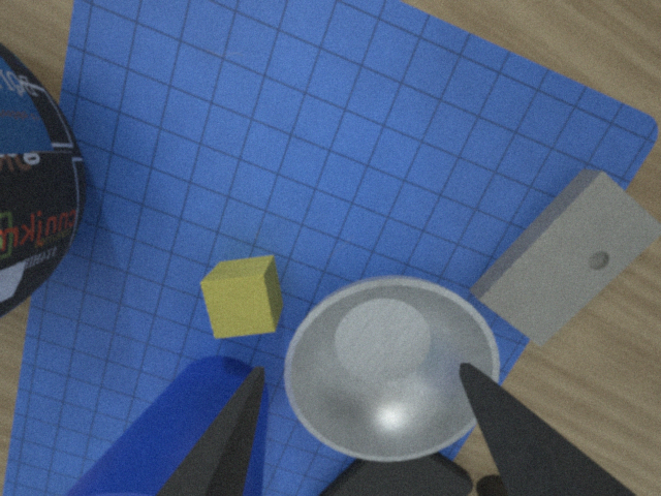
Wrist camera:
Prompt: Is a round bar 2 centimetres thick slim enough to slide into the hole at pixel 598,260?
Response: No.

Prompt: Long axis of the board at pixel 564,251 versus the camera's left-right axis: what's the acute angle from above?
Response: Around 53°.

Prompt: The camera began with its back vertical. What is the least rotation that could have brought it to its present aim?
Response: Around 73°.

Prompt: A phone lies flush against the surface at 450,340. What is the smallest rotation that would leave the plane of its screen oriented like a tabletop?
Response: Around 45°.

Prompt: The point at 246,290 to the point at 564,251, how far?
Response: Around 15 centimetres.

